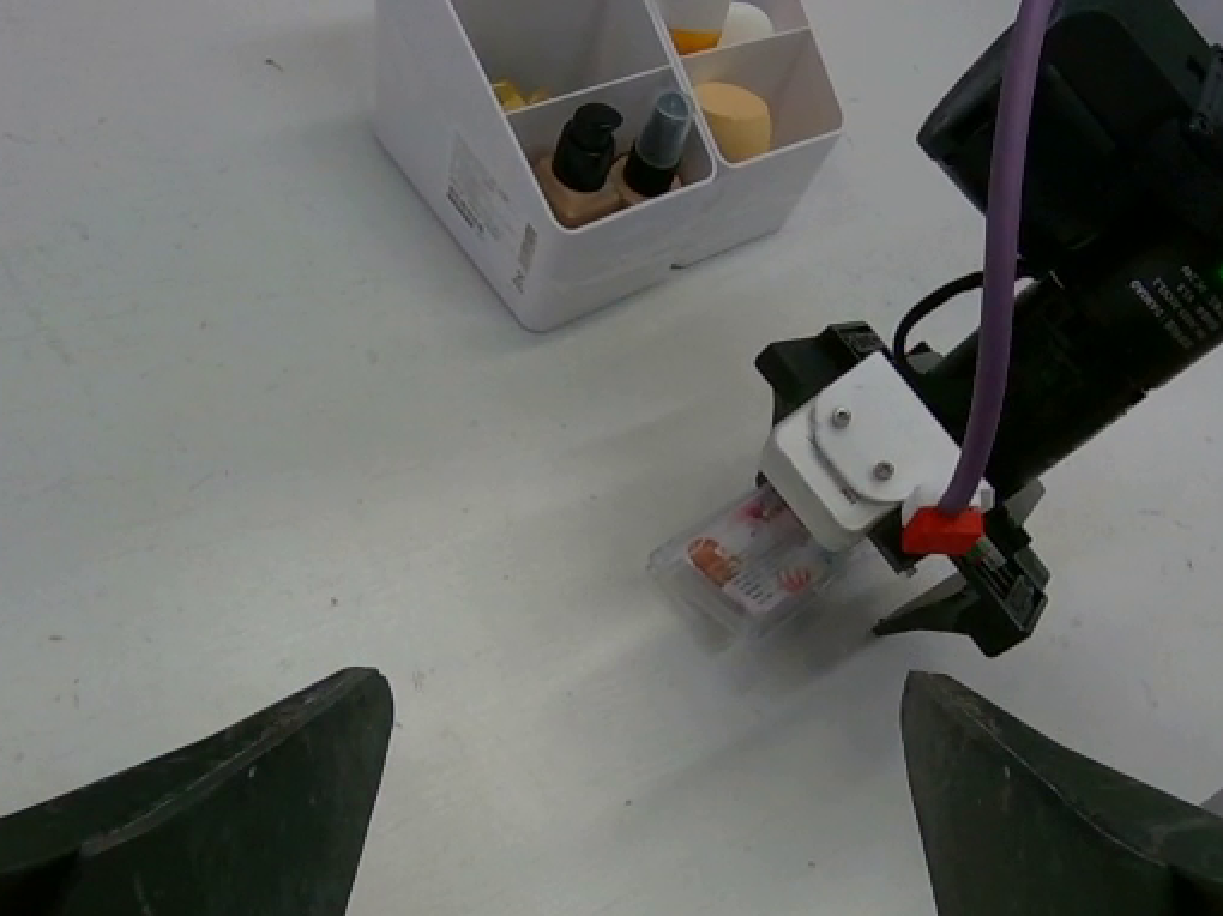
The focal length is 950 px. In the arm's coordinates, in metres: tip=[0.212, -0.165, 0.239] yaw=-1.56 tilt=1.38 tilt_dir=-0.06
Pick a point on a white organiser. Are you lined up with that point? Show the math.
White organiser: at (466, 154)
Where the gripper would land, going straight down: (454, 902)
Gap right in the picture ≈ -0.039 m
Gap up in the picture ≈ 0.299 m
Picture right, in the arm's axes = (cos(yaw), sin(yaw)) = (cos(-1.56), sin(-1.56)) = (0.011, -1.000)
Picture up, in the arm's axes = (-sin(yaw), cos(yaw)) = (1.000, 0.011)
Move = gap right × picture right + gap up × picture up = -0.039 × (0.011, -1.000) + 0.299 × (1.000, 0.011) = (0.299, 0.042) m
Target = tip + move = (0.212, -0.165) + (0.299, 0.042) = (0.511, -0.123) m
Distance to move = √(0.299² + 0.042²) = 0.302 m
Lined up (within 0.02 m)? 0.302 ≥ 0.02, so no
